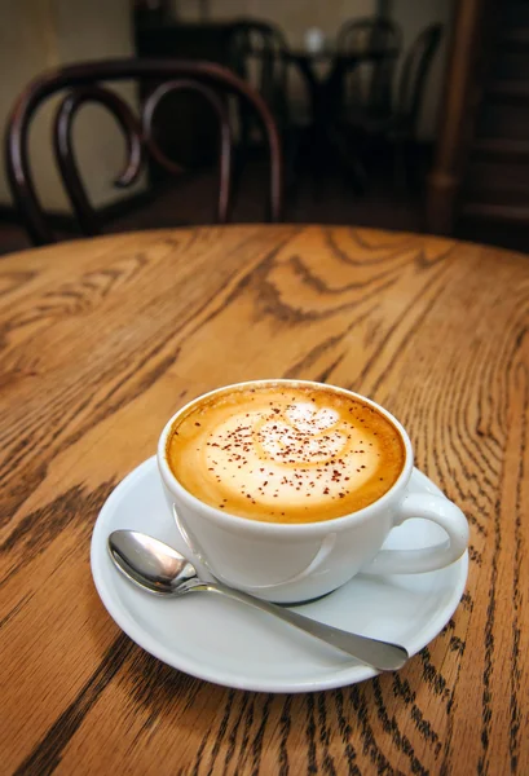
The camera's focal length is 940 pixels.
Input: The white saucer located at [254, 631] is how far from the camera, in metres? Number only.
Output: 0.360
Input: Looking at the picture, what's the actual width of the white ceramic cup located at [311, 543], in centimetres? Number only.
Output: 11.0
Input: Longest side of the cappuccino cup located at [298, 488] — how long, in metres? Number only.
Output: 0.128
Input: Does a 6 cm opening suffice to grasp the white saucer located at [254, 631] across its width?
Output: No.
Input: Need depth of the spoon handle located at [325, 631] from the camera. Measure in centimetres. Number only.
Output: 35.0
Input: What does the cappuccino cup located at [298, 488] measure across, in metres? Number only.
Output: 0.089
